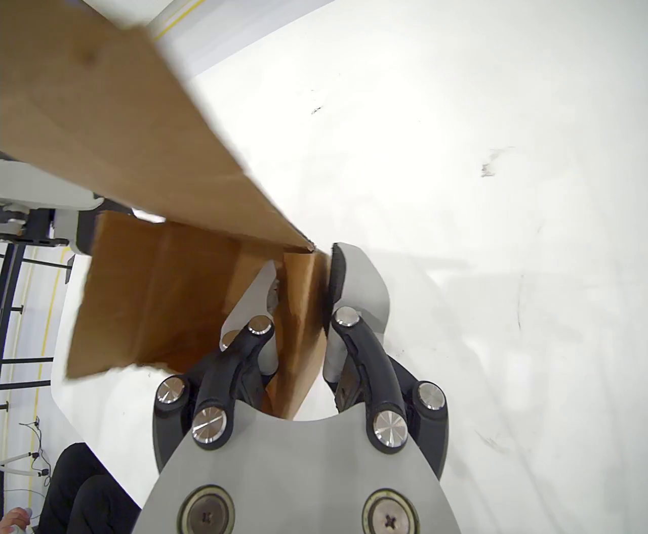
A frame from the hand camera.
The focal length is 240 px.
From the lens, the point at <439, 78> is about 0.180 metres away.
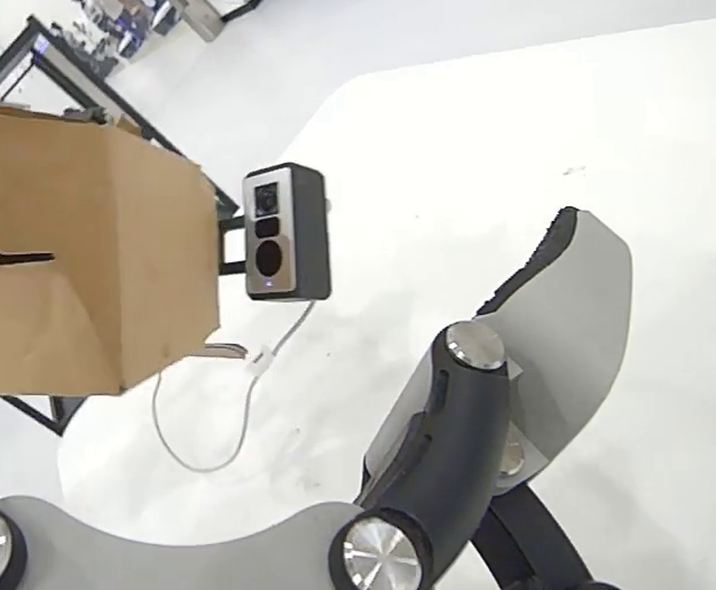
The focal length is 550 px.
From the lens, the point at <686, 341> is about 0.301 metres away.
